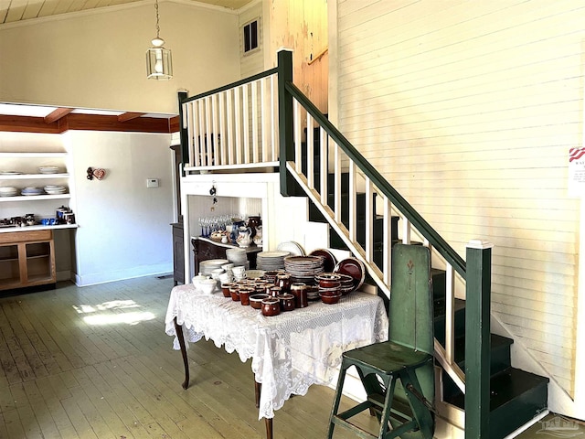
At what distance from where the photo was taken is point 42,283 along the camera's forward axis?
23.1ft

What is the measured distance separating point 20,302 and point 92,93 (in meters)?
3.05

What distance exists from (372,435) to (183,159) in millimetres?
3726

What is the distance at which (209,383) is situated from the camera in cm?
372

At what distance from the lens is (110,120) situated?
742cm

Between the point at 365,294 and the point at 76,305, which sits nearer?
the point at 365,294

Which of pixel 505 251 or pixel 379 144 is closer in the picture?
pixel 505 251

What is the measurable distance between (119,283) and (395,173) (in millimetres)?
5007

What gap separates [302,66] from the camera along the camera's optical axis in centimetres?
561

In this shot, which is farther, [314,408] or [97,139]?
[97,139]

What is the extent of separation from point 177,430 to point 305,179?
6.30ft

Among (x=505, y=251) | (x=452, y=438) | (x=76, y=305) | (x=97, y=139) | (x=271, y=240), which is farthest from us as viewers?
(x=97, y=139)

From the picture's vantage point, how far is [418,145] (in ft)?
12.8

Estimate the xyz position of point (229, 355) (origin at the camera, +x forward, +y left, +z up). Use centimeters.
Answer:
(431, 56, -122)

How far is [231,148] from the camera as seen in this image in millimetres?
4477

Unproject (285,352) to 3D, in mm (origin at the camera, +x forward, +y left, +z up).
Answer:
(2641, 38, -733)

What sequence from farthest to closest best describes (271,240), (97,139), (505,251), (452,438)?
(97,139)
(271,240)
(505,251)
(452,438)

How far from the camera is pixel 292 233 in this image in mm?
3834

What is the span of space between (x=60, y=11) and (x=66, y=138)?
105 inches

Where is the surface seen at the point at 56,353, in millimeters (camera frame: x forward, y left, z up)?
(4500, 2218, -1257)

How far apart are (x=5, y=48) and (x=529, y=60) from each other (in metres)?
4.95

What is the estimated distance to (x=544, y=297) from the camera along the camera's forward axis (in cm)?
317

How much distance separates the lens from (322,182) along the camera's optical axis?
3.45 meters
